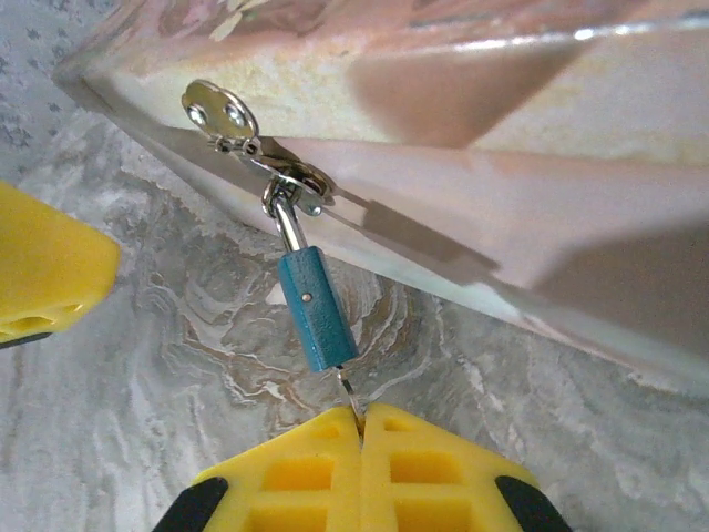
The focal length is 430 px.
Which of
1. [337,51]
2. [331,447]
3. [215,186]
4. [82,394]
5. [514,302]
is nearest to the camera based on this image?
[337,51]

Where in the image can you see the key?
(351, 395)

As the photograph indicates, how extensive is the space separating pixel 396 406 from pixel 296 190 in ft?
0.208

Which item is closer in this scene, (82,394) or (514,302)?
(514,302)

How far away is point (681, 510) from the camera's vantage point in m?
0.078

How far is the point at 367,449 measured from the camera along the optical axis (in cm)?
7.2

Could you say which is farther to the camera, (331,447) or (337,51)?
(331,447)

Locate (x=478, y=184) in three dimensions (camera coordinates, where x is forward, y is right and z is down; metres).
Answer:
(0.061, 0.017, -0.012)

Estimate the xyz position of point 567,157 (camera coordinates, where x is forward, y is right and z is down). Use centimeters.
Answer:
(4.7, 2.3, -1.2)

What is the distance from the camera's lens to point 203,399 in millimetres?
155

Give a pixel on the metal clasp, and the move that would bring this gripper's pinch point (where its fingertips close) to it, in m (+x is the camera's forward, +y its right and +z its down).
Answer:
(290, 183), offset (-0.002, -0.015, -0.053)

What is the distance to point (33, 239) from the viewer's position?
11.5 centimetres

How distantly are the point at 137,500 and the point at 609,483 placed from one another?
14.4 cm

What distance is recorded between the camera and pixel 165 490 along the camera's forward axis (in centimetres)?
14.2

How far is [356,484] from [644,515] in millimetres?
58

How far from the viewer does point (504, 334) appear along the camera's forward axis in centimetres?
11.1

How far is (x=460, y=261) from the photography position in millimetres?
91

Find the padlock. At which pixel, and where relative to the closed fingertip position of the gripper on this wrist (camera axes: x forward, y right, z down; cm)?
(316, 309), offset (-0.8, -0.9, -2.7)

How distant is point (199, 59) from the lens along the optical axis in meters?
0.073

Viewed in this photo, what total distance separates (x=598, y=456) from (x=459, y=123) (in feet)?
0.252
